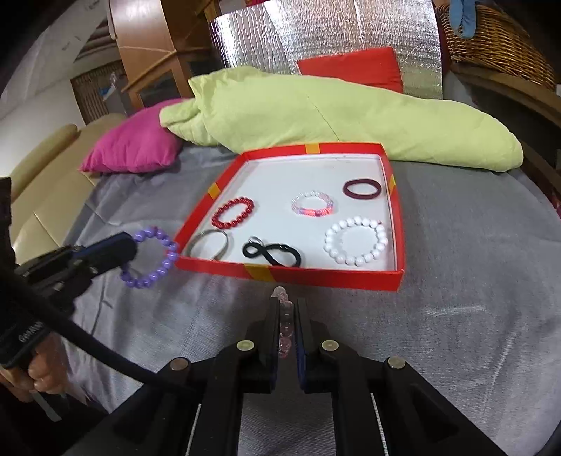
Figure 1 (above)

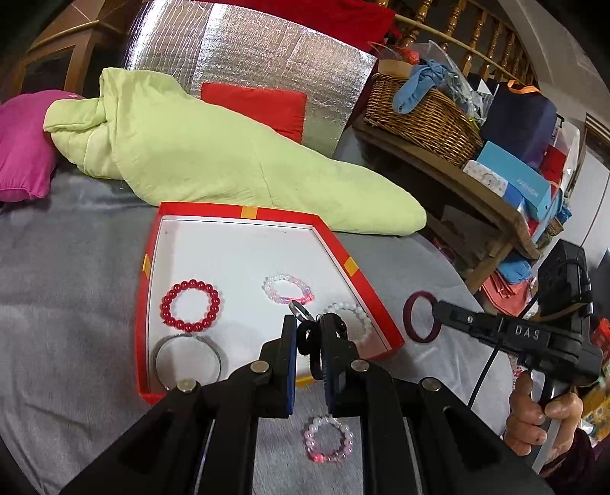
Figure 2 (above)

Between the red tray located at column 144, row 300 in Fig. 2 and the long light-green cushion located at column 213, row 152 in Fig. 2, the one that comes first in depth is the red tray.
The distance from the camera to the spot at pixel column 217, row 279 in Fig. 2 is 25.7 centimetres.
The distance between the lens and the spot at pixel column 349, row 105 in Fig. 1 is 32.2 centimetres.
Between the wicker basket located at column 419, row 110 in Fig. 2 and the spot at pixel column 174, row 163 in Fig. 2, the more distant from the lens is the wicker basket located at column 419, row 110 in Fig. 2.
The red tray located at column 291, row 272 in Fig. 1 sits 18.9 centimetres from the camera.
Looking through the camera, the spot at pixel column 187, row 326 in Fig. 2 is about 19.4 centimetres away.
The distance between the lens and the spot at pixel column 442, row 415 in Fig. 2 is 5.0 centimetres.
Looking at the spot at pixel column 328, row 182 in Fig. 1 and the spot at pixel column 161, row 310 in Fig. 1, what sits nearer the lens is the spot at pixel column 161, row 310 in Fig. 1.
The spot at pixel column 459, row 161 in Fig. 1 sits 27.4 centimetres from the camera.
